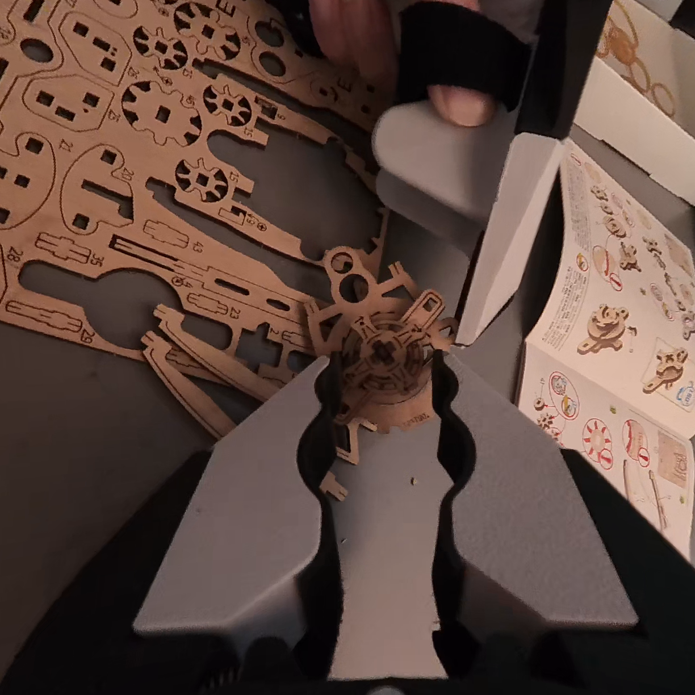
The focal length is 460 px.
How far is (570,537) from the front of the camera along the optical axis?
0.069 m

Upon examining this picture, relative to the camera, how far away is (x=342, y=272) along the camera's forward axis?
0.588 feet

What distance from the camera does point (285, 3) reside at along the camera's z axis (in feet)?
0.628

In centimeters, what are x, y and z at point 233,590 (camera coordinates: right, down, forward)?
(-1.7, 3.6, 6.6)

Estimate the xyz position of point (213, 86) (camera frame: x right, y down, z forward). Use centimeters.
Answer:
(-4.6, -9.1, 18.1)

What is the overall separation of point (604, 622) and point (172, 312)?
0.447ft

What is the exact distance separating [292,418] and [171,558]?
40mm

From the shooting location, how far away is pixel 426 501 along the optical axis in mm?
168

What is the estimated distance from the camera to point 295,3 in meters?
0.189

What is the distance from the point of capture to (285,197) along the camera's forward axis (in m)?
0.182

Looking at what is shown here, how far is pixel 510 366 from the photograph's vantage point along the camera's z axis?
0.208 meters

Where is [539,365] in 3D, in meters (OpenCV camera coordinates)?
(0.094, 0.010, 0.213)

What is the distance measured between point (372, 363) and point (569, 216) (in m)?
0.153

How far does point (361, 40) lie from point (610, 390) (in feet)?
0.646

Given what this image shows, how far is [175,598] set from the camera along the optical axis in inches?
2.60

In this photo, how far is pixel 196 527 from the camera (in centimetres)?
7.8
